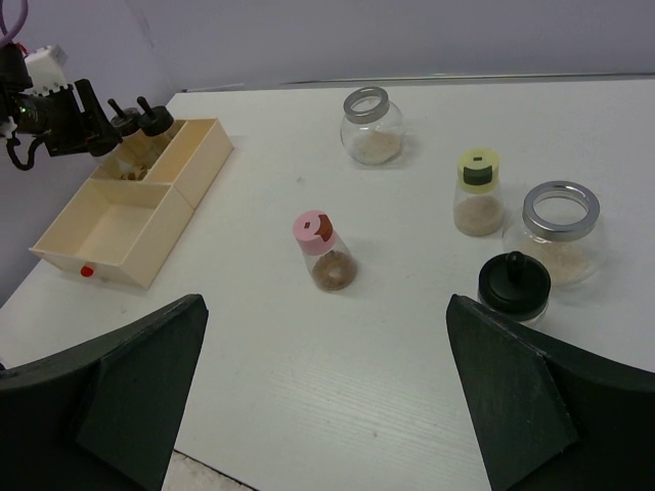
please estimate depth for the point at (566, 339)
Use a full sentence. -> From where the picture was taken, the point at (566, 339) is about 42.5 cm away.
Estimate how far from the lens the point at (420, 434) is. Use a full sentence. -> The camera sees the point at (420, 434) at a depth of 41.3 cm.
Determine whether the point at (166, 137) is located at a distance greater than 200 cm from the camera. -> no
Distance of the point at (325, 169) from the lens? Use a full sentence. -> In this image, the depth of the point at (325, 169) is roughly 69.2 cm.
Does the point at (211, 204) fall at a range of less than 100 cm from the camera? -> yes
